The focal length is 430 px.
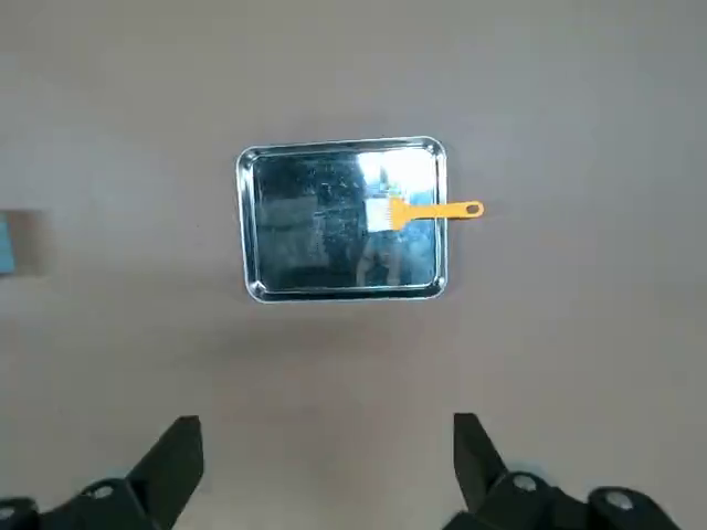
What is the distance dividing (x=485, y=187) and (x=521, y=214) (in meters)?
0.059

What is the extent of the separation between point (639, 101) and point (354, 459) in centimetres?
60.1

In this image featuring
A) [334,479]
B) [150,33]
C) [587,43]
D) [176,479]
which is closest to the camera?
[176,479]

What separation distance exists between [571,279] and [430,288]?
18.3cm

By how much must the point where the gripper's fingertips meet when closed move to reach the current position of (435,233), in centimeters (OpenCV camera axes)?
(11.3, -9.8, 39.9)

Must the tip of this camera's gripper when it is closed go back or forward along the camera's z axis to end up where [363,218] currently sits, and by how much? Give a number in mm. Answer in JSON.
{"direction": "forward", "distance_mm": 407}

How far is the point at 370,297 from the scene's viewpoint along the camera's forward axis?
1.868ft

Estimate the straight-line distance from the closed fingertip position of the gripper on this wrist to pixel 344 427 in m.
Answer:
0.489

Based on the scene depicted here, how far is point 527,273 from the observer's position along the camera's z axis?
0.556 metres

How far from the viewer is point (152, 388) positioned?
2.064 feet

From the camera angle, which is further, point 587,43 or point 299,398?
point 299,398

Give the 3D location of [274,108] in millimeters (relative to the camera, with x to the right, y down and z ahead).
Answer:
(-104, -205, 553)

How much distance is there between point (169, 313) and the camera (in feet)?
1.996

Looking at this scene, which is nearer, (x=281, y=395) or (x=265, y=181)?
(x=265, y=181)

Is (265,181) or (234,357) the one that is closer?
(265,181)

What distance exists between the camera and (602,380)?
567 millimetres

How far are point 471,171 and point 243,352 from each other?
39.7cm

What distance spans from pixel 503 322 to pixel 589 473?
248mm

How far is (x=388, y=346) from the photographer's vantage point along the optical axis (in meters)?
0.588

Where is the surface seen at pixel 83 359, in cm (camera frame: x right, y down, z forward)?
(-40.5, 13.8, 63.2)

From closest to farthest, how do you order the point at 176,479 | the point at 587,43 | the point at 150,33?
the point at 176,479 → the point at 587,43 → the point at 150,33

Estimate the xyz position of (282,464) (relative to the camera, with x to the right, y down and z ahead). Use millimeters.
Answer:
(-107, 292, 629)

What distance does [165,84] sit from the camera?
0.559m

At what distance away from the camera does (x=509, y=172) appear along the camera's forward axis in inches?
21.23

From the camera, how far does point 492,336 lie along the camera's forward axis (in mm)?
573

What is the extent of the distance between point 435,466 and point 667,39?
0.617m

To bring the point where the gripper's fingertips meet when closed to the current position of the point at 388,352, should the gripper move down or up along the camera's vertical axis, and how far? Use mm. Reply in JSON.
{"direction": "down", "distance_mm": 64}
